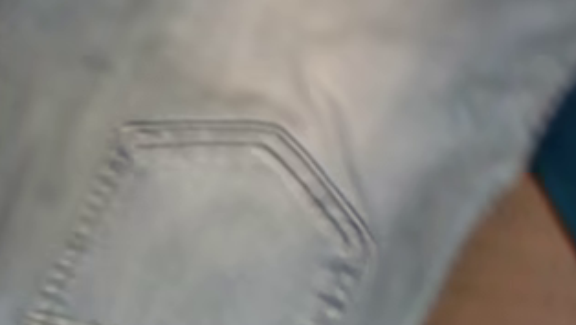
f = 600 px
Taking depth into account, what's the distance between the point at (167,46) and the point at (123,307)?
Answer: About 125 millimetres.
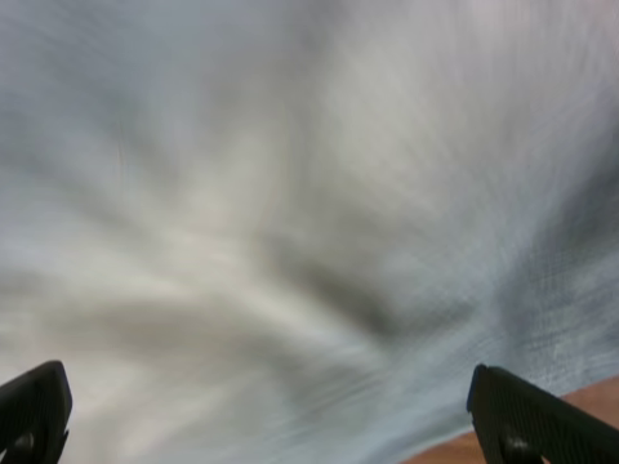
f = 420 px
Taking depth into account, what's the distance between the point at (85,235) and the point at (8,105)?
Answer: About 56 millimetres.
